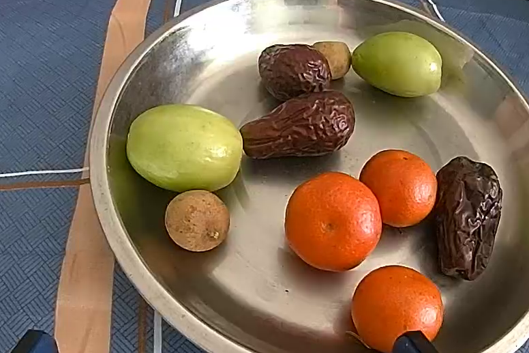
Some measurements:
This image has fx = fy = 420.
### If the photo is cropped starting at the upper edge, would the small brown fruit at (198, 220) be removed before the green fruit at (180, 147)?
no

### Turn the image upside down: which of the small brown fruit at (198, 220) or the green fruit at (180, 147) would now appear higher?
the small brown fruit

